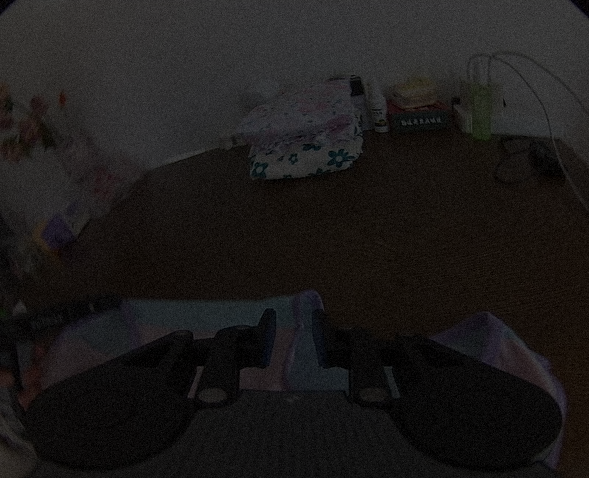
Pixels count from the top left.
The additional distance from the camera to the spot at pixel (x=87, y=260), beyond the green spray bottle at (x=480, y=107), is 4.6 inches.
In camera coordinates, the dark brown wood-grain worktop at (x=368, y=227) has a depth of 10.3 inches.
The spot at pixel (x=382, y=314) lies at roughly 7.5 inches from the camera.
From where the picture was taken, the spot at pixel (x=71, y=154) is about 23.9 inches away.
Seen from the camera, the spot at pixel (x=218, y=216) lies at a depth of 14.2 inches.
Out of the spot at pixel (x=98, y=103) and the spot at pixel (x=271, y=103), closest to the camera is the spot at pixel (x=271, y=103).
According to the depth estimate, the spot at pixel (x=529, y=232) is 7.5 inches from the camera.
